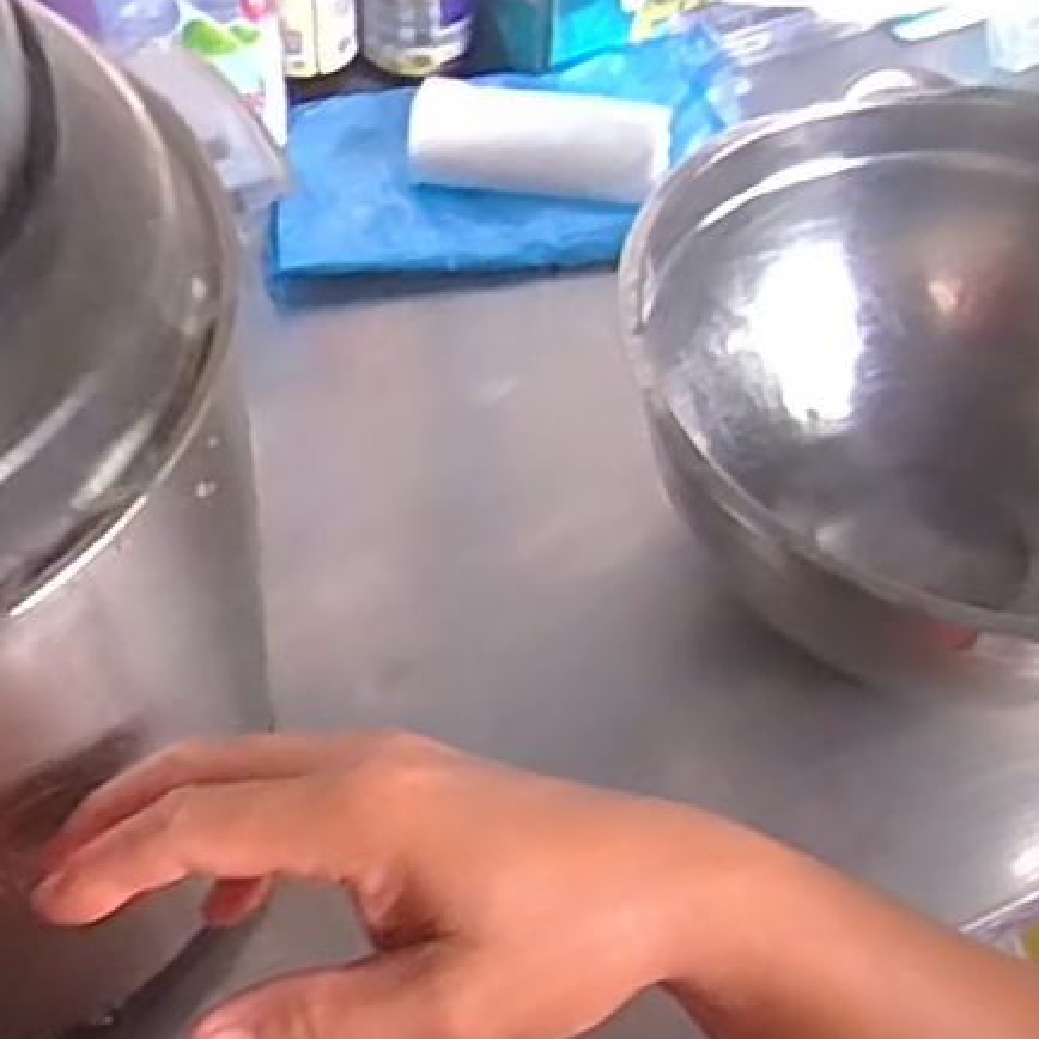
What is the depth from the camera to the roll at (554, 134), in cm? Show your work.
Opposite edges: (408, 127), (668, 155)
Actual size across the line of sight ~ 13.6 cm
Apparent size = sqrt((668 - 408)**2 + (155 - 127)**2) = 262 px
Focal length ~ 1480 px
Depth = focal length * actual size / apparent size = 1480 * 13.6 / 262 = 76.8 cm
